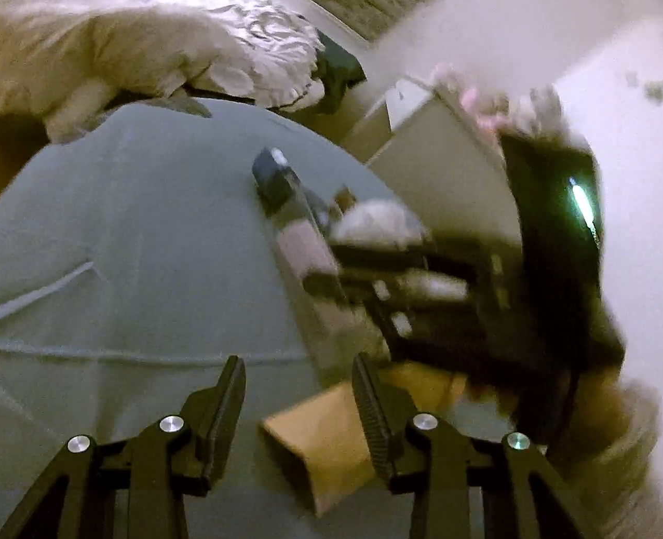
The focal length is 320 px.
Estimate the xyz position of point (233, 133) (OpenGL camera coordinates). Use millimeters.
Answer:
(-82, 119, -251)

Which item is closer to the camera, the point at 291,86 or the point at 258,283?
the point at 258,283

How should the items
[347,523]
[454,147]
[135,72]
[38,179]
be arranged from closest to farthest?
1. [38,179]
2. [347,523]
3. [135,72]
4. [454,147]

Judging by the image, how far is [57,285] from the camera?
91 millimetres

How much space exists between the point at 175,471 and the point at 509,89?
6.883 ft

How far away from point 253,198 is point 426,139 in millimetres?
645

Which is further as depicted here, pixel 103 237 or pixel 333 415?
pixel 333 415

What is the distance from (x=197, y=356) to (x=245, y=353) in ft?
0.088

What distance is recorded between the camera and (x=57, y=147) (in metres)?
0.114

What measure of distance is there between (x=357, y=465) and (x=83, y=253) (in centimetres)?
15.8

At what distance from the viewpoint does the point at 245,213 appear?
0.207m

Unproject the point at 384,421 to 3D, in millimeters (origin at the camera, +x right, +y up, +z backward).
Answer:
(15, -41, -80)

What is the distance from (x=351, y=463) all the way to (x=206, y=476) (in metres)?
0.092

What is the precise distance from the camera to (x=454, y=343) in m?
0.114

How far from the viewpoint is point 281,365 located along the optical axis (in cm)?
16.1

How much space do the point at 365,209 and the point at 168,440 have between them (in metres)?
0.199

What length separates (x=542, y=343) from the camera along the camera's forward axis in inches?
4.25

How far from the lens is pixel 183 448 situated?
6.4 cm

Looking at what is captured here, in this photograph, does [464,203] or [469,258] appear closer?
[469,258]

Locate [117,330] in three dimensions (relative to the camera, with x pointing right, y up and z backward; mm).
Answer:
(-84, -24, -105)

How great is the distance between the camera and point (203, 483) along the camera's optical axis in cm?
5.7

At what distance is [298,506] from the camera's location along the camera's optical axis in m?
0.119

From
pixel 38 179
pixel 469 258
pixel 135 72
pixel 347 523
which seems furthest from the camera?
pixel 135 72
